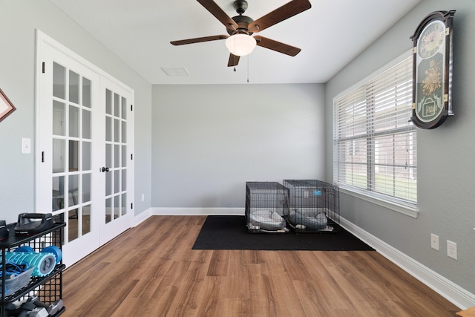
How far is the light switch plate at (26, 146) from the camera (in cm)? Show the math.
Opposite edges: (26, 137), (26, 154)
True span ≈ 13.1 cm
Span in the image = 154 - 137 = 17 px
Focal length ≈ 210 px
Depth = focal length × true span / span in the image = 210 × 13.1 / 17 = 161.8 cm
